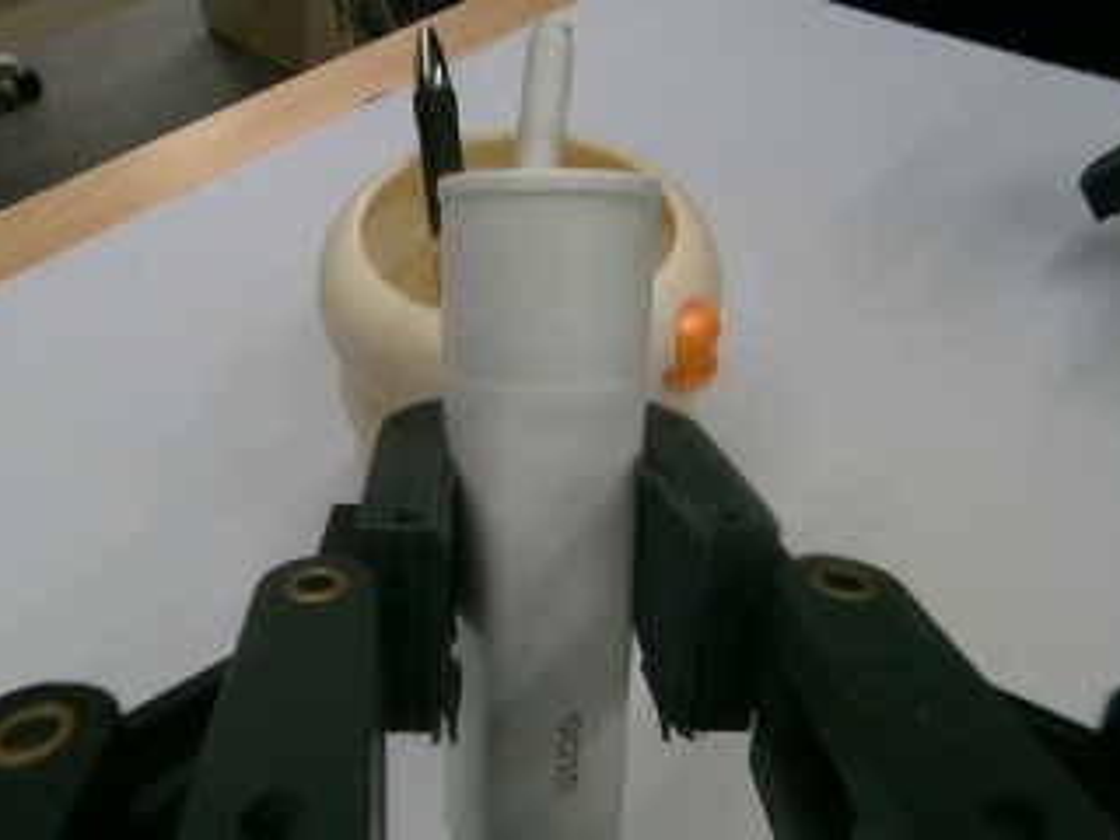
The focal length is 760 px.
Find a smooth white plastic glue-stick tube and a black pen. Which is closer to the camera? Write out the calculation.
Smooth white plastic glue-stick tube: at (547, 229), depth ≈ 7.9 cm
Black pen: at (439, 131), depth ≈ 19.9 cm
Comparison: 7.9 < 19.9
Closer to the camera: smooth white plastic glue-stick tube
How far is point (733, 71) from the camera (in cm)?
43.2
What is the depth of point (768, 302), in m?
0.309
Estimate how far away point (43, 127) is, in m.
1.717
